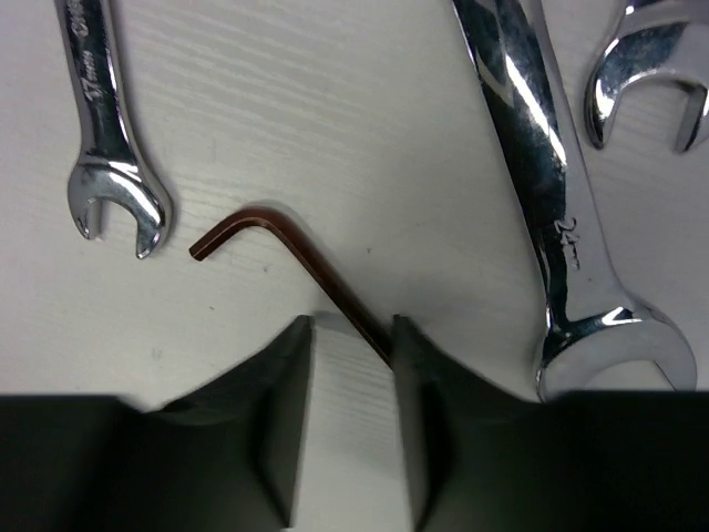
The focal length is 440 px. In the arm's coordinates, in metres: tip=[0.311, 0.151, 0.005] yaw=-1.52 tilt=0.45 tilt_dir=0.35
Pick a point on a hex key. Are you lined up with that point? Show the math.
Hex key: pixel (267, 218)
Where the gripper would land: (350, 325)
Offset right in the image ≈ -0.025 m
Offset up in the image ≈ 0.038 m
Image right, in the arm's axes = (cos(yaw), sin(yaw)) = (cos(-1.52), sin(-1.52)) = (0.051, -0.999)
Image up, in the arm's axes = (-sin(yaw), cos(yaw)) = (0.999, 0.051)
Move = offset right × image right + offset up × image up = -0.025 × (0.051, -0.999) + 0.038 × (0.999, 0.051) = (0.037, 0.027) m
Goal = tip + move = (0.311, 0.151) + (0.037, 0.027) = (0.348, 0.178) m
Distance to move = √(0.037² + 0.027²) = 0.046 m
Lined up (within 0.02 m)? 0.046 ≥ 0.02, so no
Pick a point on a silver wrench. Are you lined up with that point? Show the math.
Silver wrench: pixel (658, 41)
Where the gripper would land: (350, 325)
Offset right in the image ≈ 0.074 m
Offset up in the image ≈ 0.085 m
Image right, in the arm's axes = (cos(yaw), sin(yaw)) = (cos(-1.52), sin(-1.52)) = (0.051, -0.999)
Image up, in the arm's axes = (-sin(yaw), cos(yaw)) = (0.999, 0.051)
Move = offset right × image right + offset up × image up = 0.074 × (0.051, -0.999) + 0.085 × (0.999, 0.051) = (0.089, -0.070) m
Goal = tip + move = (0.311, 0.151) + (0.089, -0.070) = (0.400, 0.081) m
Distance to move = √(0.089² + (-0.070)²) = 0.113 m
Lined up (within 0.02 m)? 0.113 ≥ 0.02, so no
